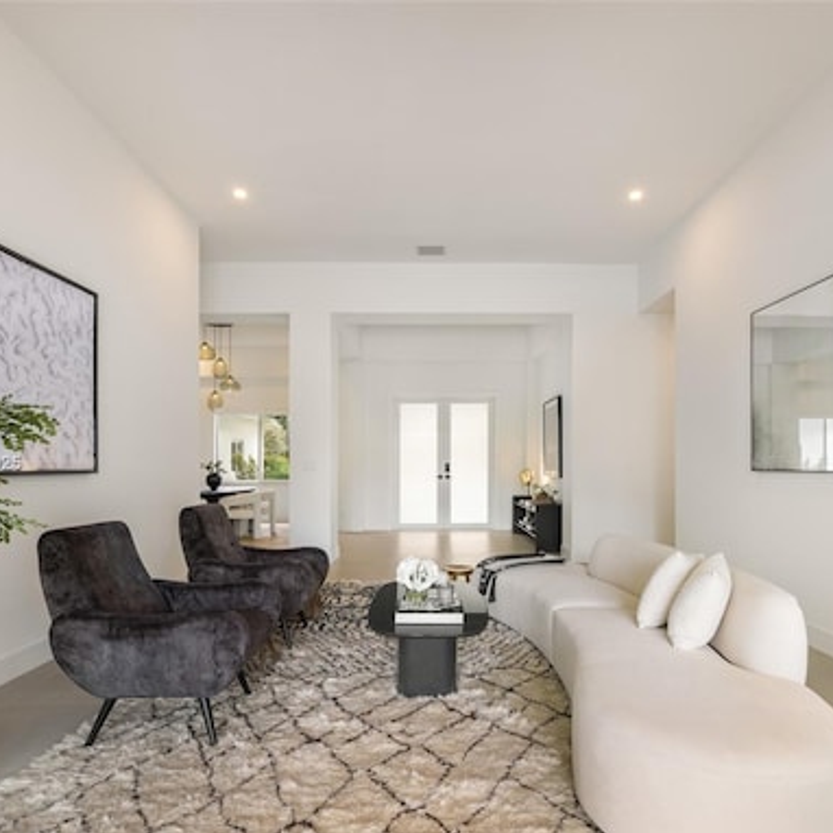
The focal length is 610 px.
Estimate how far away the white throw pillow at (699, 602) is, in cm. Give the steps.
Endpoints: (722, 553), (680, 650)
Real size ≈ 41.5 cm
Apparent size = √((722 − 680)² + (650 − 553)²) = 106 px
Distance from the camera = focal length × real size / apparent size = 610 × 41.5 / 106 = 238.8 cm
